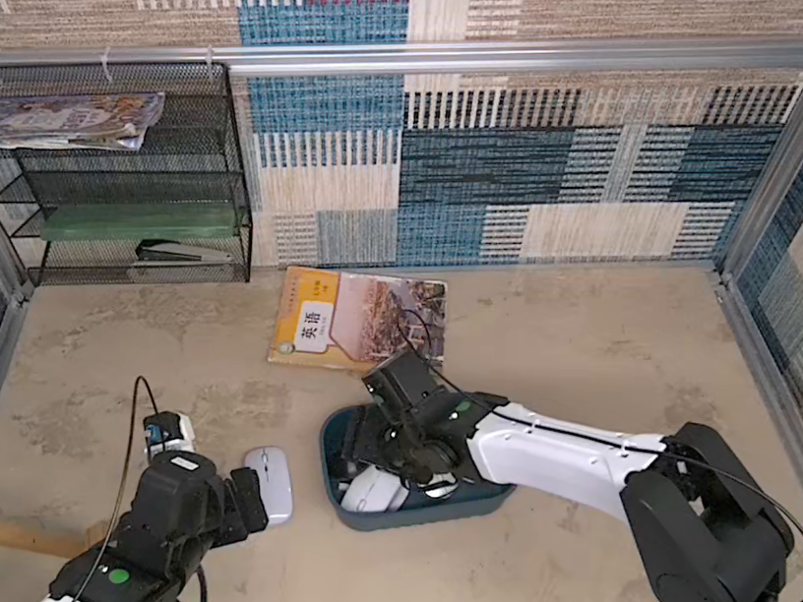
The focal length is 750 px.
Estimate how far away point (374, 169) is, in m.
1.115
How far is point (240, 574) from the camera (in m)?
0.922
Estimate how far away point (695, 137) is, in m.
1.080
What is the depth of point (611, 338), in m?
1.139
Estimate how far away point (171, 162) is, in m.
1.114
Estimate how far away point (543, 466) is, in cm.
61.7
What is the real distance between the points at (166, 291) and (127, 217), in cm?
13.7
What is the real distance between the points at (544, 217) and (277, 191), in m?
0.426
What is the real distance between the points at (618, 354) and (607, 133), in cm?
32.4
